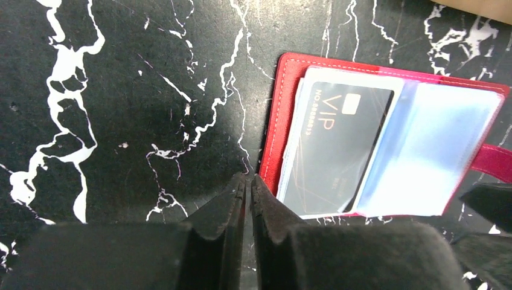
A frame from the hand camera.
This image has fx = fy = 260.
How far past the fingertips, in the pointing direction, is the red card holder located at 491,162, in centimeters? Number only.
2.6

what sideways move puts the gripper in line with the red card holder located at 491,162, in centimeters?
right by 17.2

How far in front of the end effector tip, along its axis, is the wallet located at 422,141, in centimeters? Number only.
2.6

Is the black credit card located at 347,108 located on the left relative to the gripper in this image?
no

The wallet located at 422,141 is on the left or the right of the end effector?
right

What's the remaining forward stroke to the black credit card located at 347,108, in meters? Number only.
0.025

